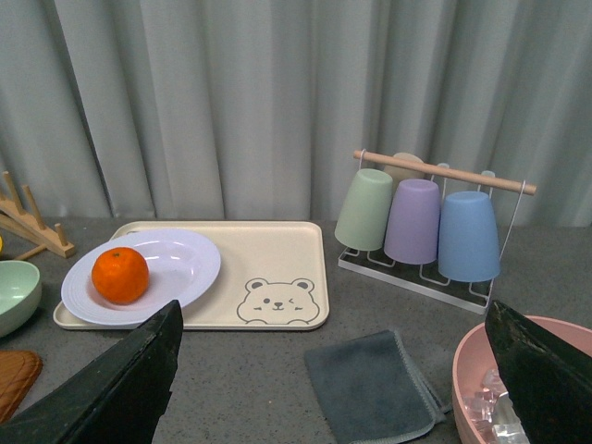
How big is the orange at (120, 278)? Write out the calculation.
Physical size ≈ 8.1 cm
Opposite edges: (120, 247), (120, 303)
Size in pixels = 303 − 247 = 56 px
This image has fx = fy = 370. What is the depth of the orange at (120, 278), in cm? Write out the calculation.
Distance from the camera = focal length × physical size / size in pixels = 370 × 8.1 / 56 = 53.5 cm
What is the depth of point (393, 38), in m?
0.64
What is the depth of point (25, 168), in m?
0.71
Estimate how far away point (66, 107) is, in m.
0.65
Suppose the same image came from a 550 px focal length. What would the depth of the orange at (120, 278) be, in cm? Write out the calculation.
Distance from the camera = focal length × physical size / size in pixels = 550 × 8.1 / 56 = 79.6 cm
